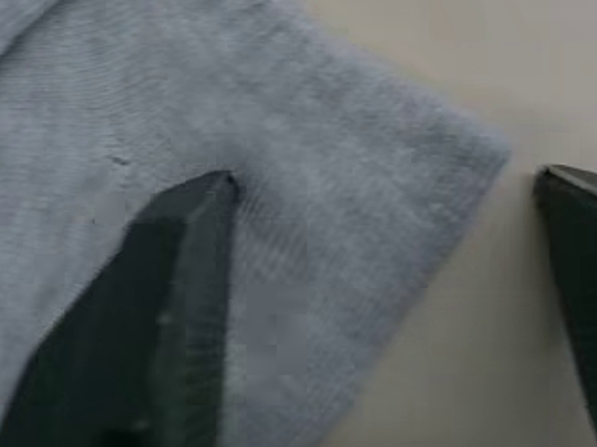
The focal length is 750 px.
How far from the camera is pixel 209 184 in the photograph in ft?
0.270

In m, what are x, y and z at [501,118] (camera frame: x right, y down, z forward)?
(0.026, -0.013, 0.094)

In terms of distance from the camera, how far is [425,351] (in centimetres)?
9.6

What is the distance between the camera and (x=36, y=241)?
0.099 m

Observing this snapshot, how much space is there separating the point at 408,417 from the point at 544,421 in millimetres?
16

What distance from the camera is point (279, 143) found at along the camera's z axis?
9.7 cm

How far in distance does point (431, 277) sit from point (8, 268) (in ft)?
0.179

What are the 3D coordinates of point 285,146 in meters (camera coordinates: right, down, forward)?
(-0.002, -0.010, 0.097)

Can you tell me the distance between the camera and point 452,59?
0.094 m

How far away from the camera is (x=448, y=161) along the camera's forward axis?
95 millimetres

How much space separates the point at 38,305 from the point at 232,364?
0.025m

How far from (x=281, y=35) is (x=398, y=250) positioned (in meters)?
0.032

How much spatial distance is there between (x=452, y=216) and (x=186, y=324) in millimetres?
40

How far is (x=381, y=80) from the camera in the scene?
9.5 cm

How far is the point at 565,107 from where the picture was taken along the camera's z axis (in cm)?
9.2

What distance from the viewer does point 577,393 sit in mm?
93

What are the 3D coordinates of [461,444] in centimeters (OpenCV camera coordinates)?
(2.0, 2.6, 9.3)
